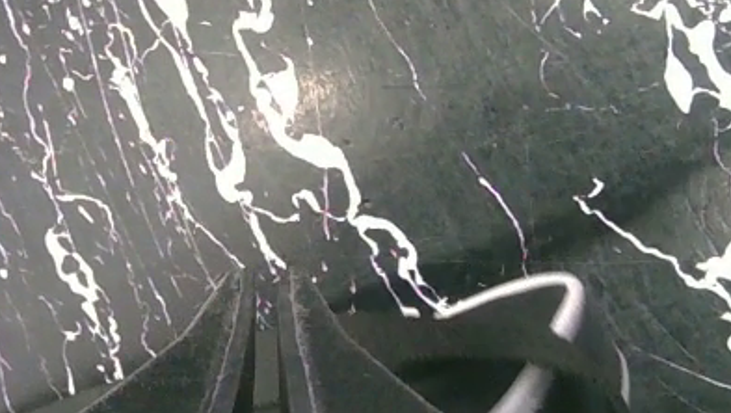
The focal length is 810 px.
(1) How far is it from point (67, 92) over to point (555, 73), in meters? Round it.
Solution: The distance is about 0.23 meters.
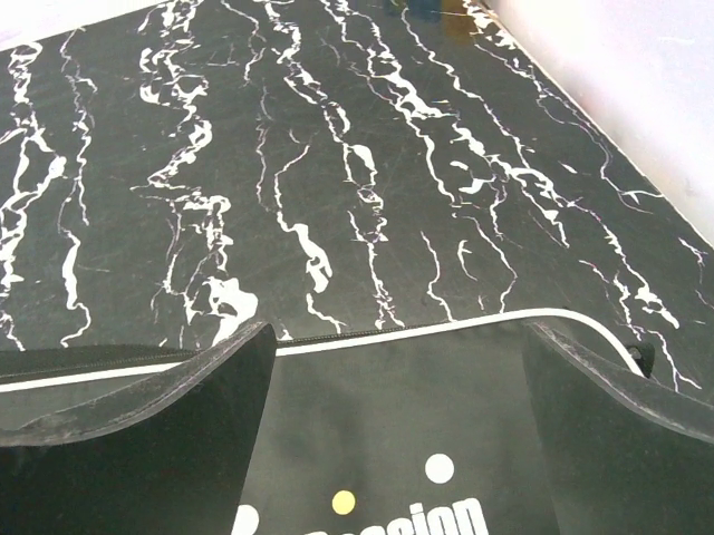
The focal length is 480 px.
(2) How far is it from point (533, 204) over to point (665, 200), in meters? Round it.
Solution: The distance is about 0.08 meters.
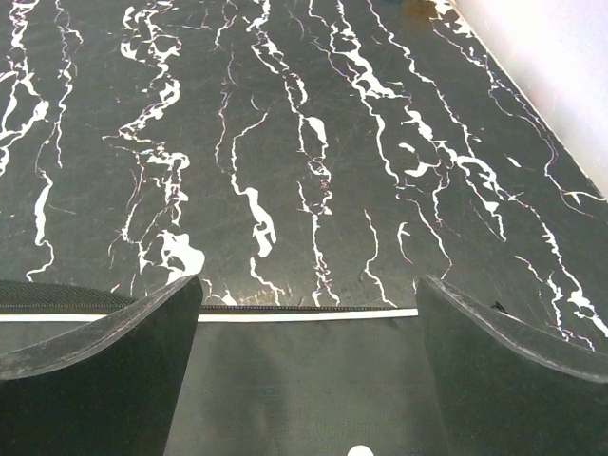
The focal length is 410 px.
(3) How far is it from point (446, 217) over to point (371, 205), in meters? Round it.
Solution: The distance is about 0.05 meters.
